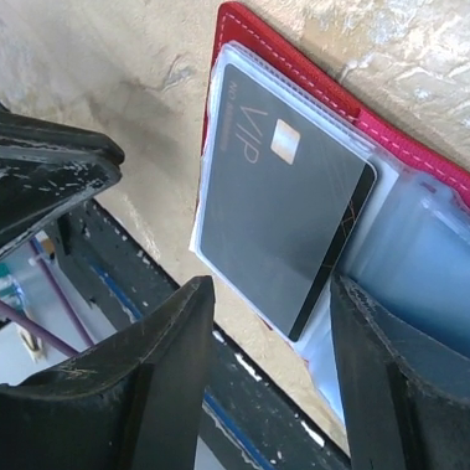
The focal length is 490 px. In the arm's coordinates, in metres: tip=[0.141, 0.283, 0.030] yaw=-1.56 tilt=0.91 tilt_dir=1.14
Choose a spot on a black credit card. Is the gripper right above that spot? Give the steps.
Black credit card: at (287, 189)
Spot straight below the gripper: (291, 275)
Offset right in the image ~ -0.002 m
Offset up in the image ~ 0.029 m
Image right, in the arm's axes = (cos(yaw), sin(yaw)) = (cos(-1.56), sin(-1.56)) = (0.011, -1.000)
Image up, in the arm's axes = (-sin(yaw), cos(yaw)) = (1.000, 0.011)
Move = offset right * image right + offset up * image up = -0.002 * (0.011, -1.000) + 0.029 * (1.000, 0.011) = (0.029, 0.002) m
New position = tip + move = (0.141, 0.283) + (0.029, 0.002) = (0.170, 0.285) m
Distance to move = sqrt(0.029**2 + 0.002**2) = 0.029 m
Lined up (within 0.02 m)? 0.029 >= 0.02, so no
